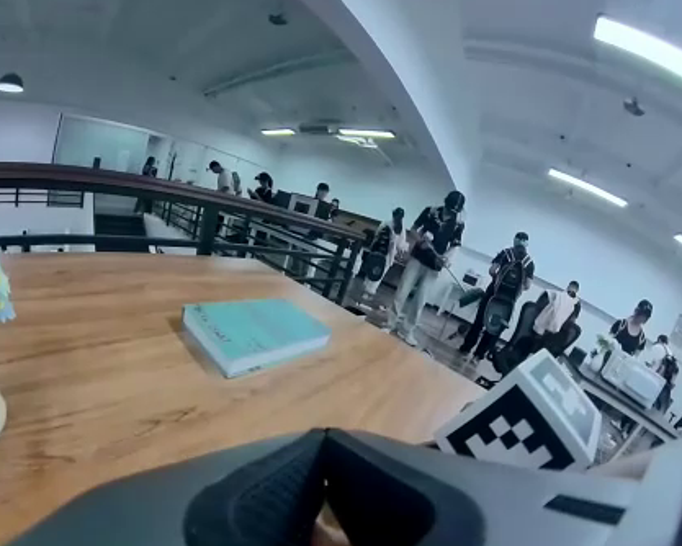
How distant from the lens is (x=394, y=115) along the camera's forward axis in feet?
13.431

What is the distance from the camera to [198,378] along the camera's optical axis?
27.8cm

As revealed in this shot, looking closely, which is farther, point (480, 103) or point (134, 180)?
point (480, 103)

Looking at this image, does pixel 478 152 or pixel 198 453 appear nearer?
pixel 198 453

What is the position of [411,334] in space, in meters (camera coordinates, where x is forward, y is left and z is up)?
(2.817, -0.842, -0.714)

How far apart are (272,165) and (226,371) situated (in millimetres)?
6371

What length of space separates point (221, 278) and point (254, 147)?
20.403 ft

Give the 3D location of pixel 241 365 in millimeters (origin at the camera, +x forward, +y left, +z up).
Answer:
(318, 143, -131)

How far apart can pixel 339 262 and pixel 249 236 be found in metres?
1.506

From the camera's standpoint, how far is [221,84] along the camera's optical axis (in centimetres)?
440.9

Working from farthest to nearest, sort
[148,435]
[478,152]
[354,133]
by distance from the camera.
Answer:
[354,133] → [478,152] → [148,435]

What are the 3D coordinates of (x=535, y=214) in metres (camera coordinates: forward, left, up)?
(3.899, -3.513, 1.129)

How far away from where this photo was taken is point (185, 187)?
840mm

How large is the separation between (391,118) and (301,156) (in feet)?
7.873

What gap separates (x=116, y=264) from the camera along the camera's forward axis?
0.502m

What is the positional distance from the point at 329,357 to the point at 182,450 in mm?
317

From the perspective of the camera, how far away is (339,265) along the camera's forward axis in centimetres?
214.1

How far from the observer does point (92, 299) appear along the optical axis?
1.075 ft

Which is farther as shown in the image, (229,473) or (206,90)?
(206,90)

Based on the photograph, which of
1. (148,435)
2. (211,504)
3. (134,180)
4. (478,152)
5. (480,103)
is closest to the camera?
(211,504)

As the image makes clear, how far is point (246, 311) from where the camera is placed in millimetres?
447

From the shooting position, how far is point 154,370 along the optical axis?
25.6cm

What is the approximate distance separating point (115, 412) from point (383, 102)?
486.2 cm
